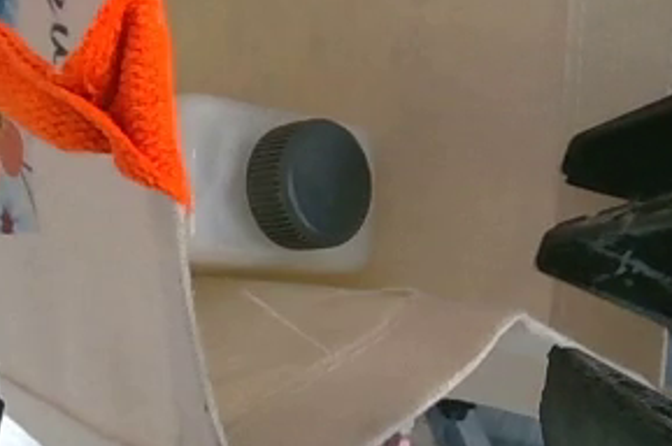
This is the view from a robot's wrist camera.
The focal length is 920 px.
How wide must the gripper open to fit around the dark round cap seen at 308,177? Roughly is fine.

4 cm

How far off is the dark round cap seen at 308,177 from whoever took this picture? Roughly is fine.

24 cm

